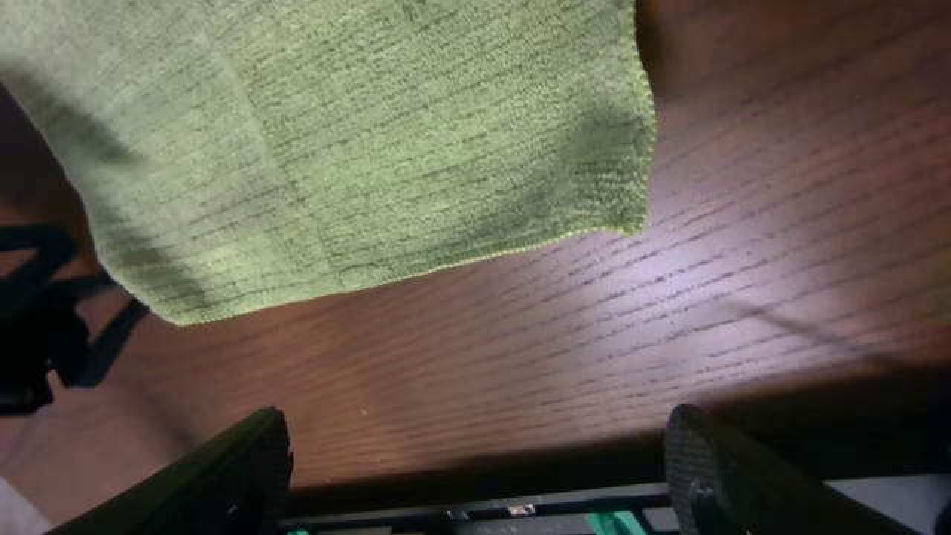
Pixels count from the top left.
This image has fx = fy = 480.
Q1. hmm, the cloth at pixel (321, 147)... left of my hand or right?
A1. left

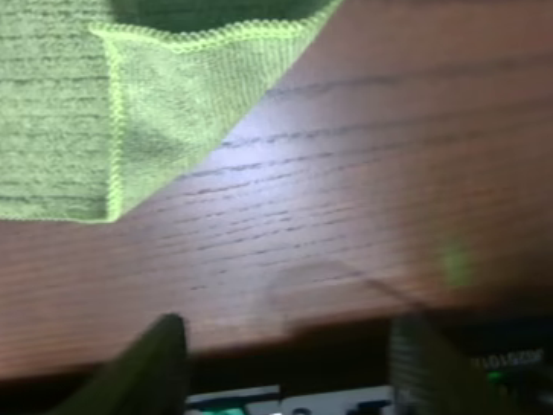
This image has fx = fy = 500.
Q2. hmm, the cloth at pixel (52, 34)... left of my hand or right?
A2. left

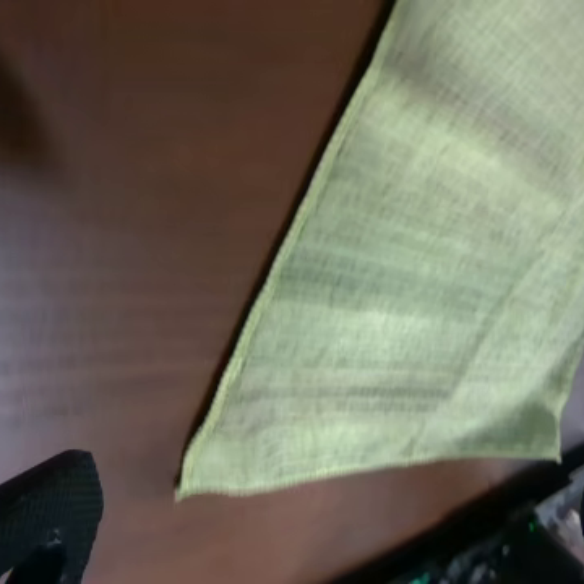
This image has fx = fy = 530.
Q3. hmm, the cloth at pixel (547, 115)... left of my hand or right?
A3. right

